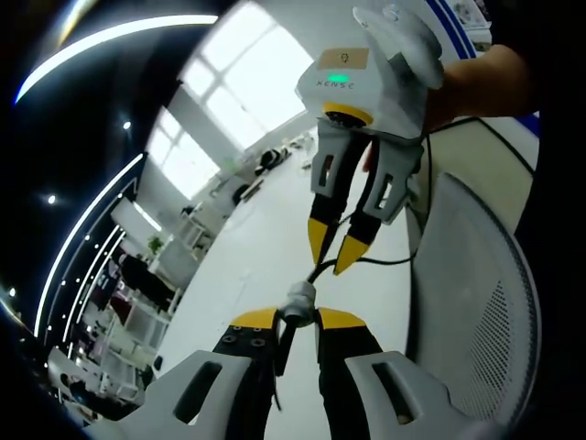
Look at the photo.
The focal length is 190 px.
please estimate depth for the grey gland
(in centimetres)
~10.8 cm

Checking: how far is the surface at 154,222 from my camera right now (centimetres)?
~457.7 cm

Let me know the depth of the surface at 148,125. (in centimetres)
~266.3 cm

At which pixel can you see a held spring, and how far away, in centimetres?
not visible

